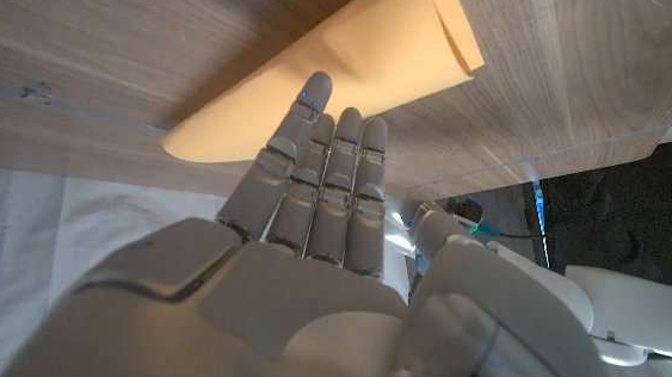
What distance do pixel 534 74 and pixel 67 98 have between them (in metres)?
0.432

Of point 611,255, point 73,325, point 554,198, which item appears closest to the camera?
point 73,325

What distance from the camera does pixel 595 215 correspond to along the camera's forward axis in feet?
3.261

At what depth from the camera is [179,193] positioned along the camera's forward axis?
538mm

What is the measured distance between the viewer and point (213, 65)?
0.218m

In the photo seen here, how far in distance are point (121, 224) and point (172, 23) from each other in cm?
41.3

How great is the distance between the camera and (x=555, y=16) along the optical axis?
18.9cm

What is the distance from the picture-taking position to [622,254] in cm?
91.3

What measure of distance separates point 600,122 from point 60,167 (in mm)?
767

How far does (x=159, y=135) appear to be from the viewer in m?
0.321

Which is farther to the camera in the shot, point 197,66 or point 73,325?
point 197,66

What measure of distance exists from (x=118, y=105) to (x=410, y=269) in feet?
2.986

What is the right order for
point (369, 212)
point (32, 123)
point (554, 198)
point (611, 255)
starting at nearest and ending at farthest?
1. point (369, 212)
2. point (32, 123)
3. point (611, 255)
4. point (554, 198)

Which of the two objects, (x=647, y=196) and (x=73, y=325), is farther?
(x=647, y=196)

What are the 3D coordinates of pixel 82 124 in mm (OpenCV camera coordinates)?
(-269, -62, 292)

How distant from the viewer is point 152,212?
49.7cm

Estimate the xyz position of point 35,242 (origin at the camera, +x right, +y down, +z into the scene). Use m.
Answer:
(-0.433, 0.073, 0.392)

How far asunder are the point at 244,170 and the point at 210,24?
28.4 centimetres

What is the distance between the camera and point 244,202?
90 mm

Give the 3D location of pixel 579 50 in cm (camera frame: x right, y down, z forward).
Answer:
(20.7, -10.8, 22.4)

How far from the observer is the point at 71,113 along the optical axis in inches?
10.69

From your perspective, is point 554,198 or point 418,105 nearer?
point 418,105

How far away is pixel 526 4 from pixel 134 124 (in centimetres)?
37.1
